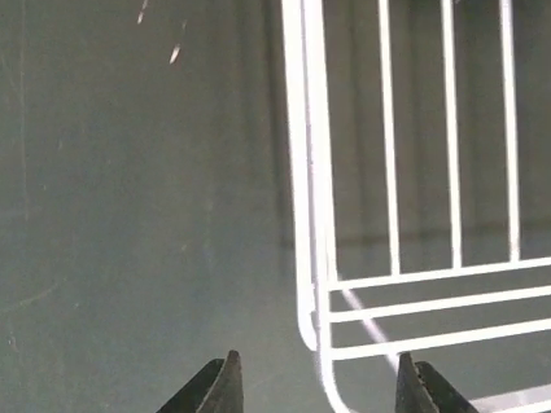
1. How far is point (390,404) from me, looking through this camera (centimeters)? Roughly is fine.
25 centimetres
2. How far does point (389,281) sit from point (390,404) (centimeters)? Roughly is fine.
6 centimetres
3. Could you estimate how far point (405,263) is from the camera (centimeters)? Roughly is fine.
25 centimetres
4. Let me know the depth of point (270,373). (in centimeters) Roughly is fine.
24 centimetres
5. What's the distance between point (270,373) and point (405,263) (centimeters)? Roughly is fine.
8 centimetres
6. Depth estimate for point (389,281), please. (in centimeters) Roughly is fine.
24 centimetres
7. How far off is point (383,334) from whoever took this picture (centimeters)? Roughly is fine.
25 centimetres
